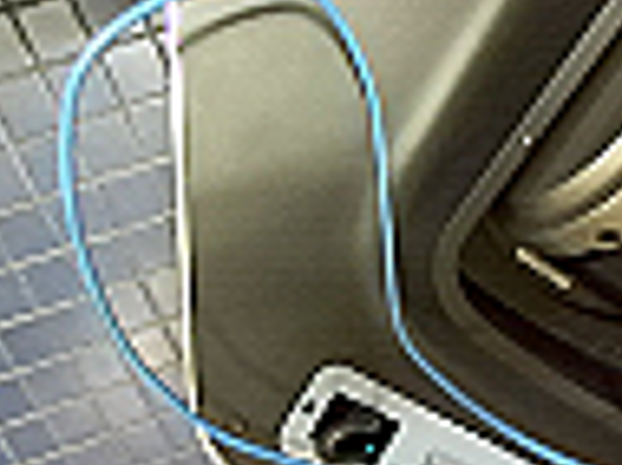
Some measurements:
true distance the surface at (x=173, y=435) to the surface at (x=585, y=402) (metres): 0.529
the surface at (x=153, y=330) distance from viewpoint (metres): 0.639
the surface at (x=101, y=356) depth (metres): 0.647
